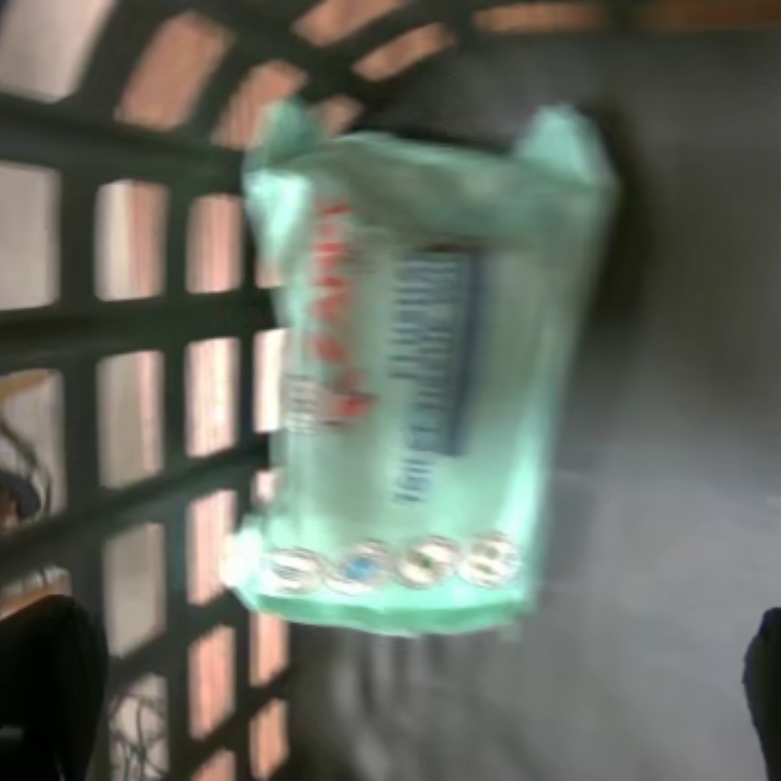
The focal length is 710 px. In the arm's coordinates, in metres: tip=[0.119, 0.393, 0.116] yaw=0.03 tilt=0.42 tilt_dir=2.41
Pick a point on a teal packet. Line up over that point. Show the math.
Teal packet: at (430, 241)
Spot straight below the gripper: (501, 508)
Offset right in the picture ≈ -0.013 m
Offset up in the picture ≈ 0.055 m
Picture right, in the arm's axes = (cos(yaw), sin(yaw)) = (cos(0.03), sin(0.03)) = (1.000, 0.030)
Picture up, in the arm's axes = (-sin(yaw), cos(yaw)) = (-0.030, 1.000)
Move = offset right × picture right + offset up × picture up = -0.013 × (1.000, 0.030) + 0.055 × (-0.030, 1.000) = (-0.015, 0.055) m
New position = tip + move = (0.119, 0.393) + (-0.015, 0.055) = (0.104, 0.448) m
Length of the move = √((-0.015)² + 0.055²) = 0.057 m
Lined up before the move (within 0.02 m)? 0.057 ≥ 0.02, so no
